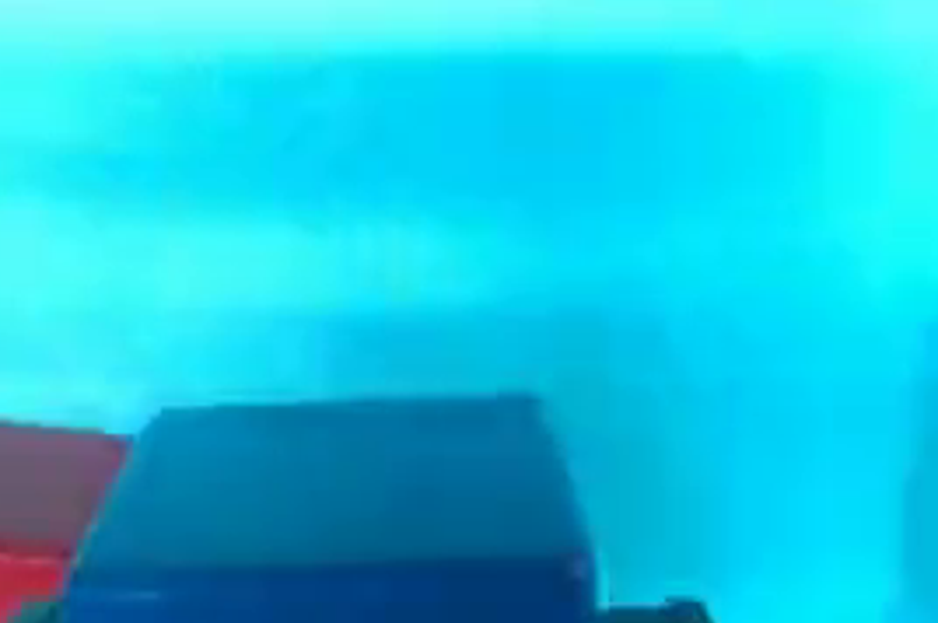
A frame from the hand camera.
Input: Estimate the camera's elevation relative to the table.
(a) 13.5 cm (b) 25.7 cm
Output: b
